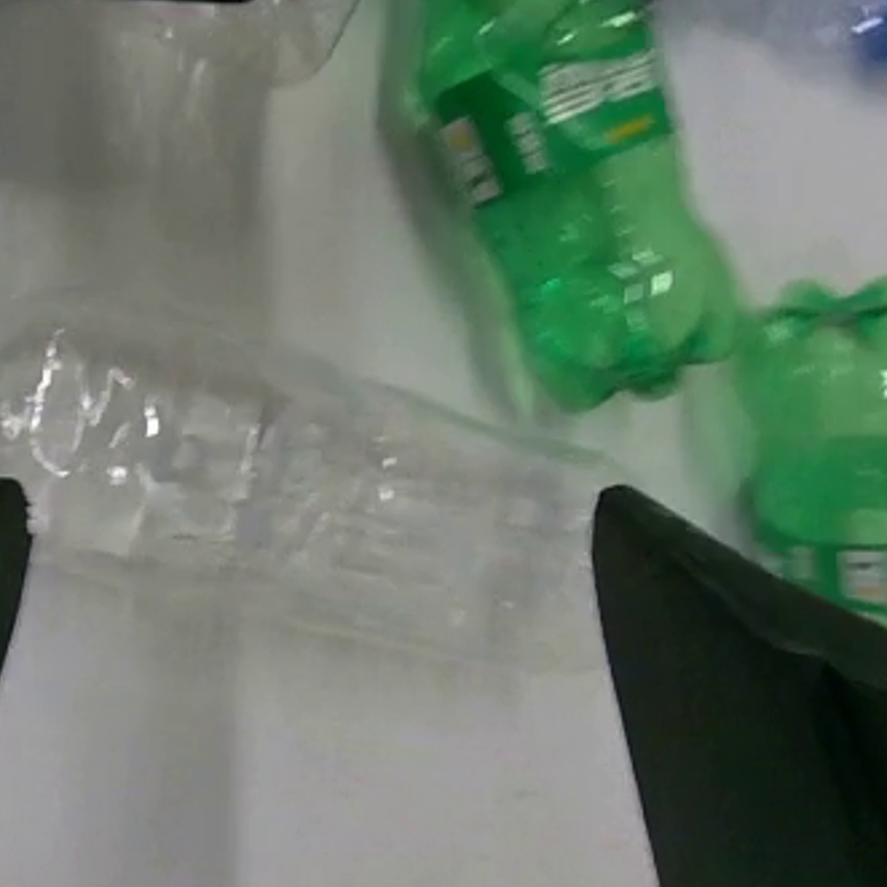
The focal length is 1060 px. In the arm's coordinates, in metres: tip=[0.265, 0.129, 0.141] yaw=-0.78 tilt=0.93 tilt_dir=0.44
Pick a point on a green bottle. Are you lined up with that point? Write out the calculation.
Green bottle: at (853, 502)
Going straight down, the gripper lands at: (110, 438)
Gap right in the picture: about 0.210 m
Gap up in the picture: about -0.023 m
Picture right, in the arm's axes = (cos(yaw), sin(yaw)) = (cos(-0.78), sin(-0.78)) = (0.711, -0.703)
Picture up, in the arm's axes = (-sin(yaw), cos(yaw)) = (0.703, 0.711)
Move = gap right * picture right + gap up * picture up = 0.210 * (0.711, -0.703) + (-0.023) * (0.703, 0.711) = (0.133, -0.164) m
New position = tip + move = (0.265, 0.129) + (0.133, -0.164) = (0.398, -0.035) m
Distance to move = sqrt(0.133^2 + (-0.164)^2) = 0.211 m
Lined up (within 0.02 m)? 0.211 >= 0.02, so no
